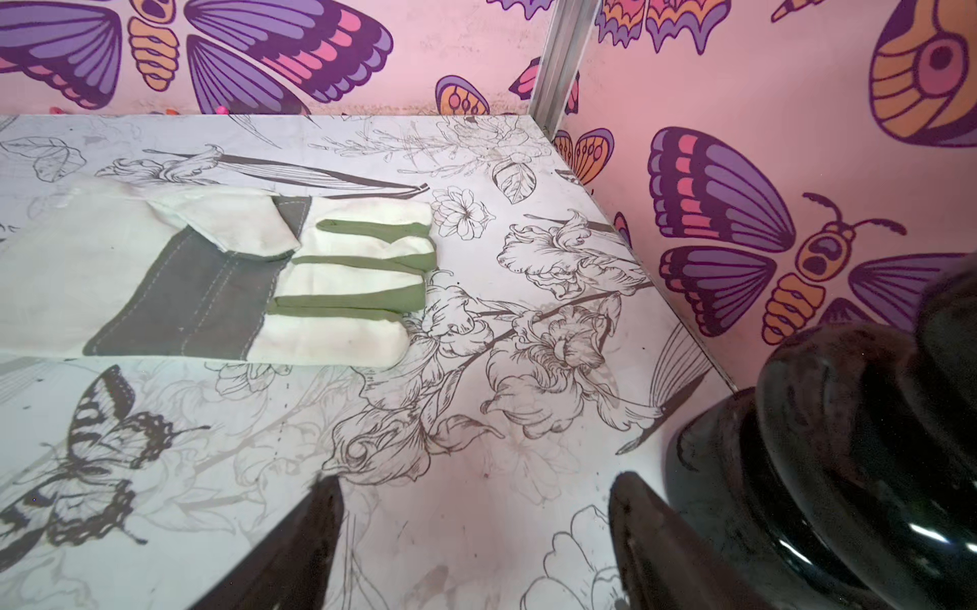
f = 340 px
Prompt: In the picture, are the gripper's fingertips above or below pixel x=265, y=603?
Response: Above

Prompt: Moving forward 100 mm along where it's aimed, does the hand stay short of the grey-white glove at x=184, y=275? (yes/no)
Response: Yes

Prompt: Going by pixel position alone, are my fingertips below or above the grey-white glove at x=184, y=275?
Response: Below

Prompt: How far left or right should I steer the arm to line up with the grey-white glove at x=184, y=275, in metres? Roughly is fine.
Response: 0.19 m left

